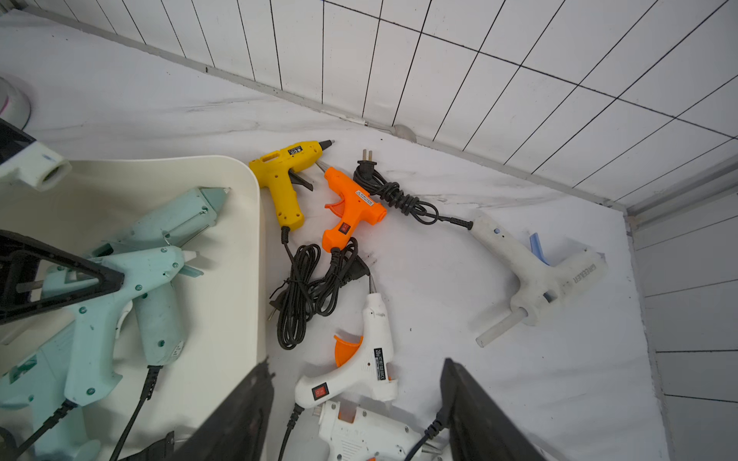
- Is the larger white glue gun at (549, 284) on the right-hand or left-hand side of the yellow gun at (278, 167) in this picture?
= right
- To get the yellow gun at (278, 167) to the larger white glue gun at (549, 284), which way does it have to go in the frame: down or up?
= down
